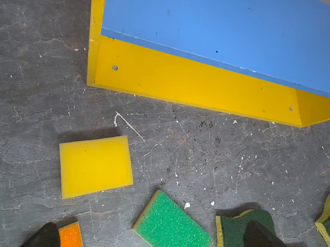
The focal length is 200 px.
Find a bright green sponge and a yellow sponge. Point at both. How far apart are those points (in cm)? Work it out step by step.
Bright green sponge: at (172, 233), depth: about 30.6 cm
Yellow sponge: at (95, 166), depth: about 28.7 cm
Difference across the image: about 15.1 cm
Depth difference = 30.6 - 28.7 = 1.9 cm
Distance = sqrt(difference across the image^2 + depth difference^2) = sqrt(15.1^2 + 1.9^2) = 15.2 cm
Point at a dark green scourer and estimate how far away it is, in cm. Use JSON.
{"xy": [229, 240], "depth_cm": 32.9}
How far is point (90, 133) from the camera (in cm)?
32.6
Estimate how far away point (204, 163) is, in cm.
37.8
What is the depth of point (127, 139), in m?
0.34
